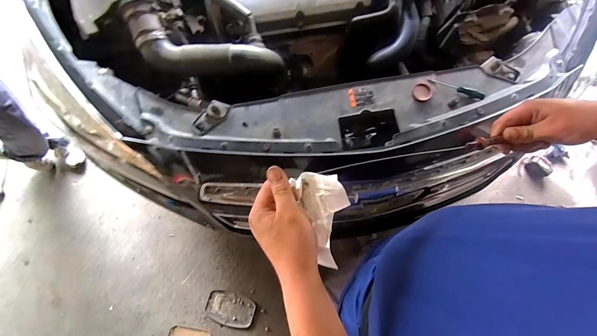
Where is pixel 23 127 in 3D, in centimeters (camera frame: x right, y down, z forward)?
(-119.2, -17.7, 118.7)

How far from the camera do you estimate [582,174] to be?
160.3 cm

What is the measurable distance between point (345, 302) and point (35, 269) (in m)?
1.76

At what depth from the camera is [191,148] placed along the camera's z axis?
593 mm

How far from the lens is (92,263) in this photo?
1459 millimetres

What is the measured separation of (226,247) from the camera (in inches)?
57.97

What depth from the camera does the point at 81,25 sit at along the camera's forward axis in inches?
27.76

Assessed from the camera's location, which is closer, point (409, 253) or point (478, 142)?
point (409, 253)

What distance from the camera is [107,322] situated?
1.39 m

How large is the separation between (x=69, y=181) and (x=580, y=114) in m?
2.08

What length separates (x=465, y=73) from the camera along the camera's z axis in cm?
69.0

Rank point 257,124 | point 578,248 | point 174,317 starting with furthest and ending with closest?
point 174,317, point 257,124, point 578,248

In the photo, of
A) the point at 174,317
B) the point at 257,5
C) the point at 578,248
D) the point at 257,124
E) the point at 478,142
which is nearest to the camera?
the point at 578,248

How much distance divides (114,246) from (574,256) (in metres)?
1.79

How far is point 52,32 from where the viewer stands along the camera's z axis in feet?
2.15

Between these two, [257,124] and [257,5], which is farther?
[257,5]

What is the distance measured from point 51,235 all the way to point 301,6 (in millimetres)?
1753

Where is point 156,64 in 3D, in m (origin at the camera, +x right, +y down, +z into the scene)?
(-0.350, -0.256, 0.677)

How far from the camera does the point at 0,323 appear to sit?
54.98 inches

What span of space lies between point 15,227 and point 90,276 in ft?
1.72

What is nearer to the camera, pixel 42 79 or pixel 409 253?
pixel 409 253

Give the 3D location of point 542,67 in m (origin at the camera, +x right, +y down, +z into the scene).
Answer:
(0.631, -0.259, 0.708)

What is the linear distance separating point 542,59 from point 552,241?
708 mm
